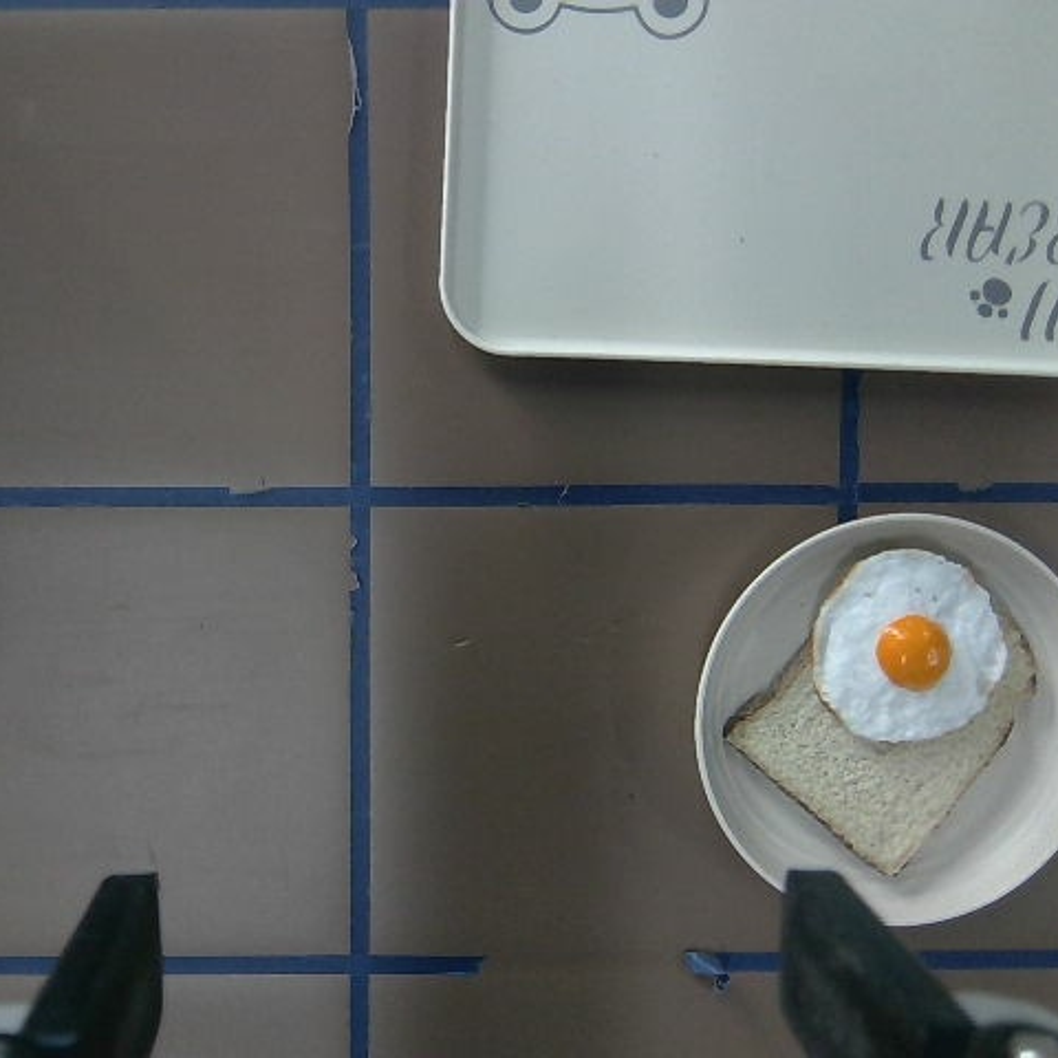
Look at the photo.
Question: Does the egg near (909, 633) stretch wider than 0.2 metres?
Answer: no

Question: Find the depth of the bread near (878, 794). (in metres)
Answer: About 0.495 metres.

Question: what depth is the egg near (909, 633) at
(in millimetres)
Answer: Approximately 479 millimetres.

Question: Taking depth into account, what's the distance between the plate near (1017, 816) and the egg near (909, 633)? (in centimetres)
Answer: It comes to 11.6 centimetres.

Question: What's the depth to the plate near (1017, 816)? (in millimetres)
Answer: That's 501 millimetres.

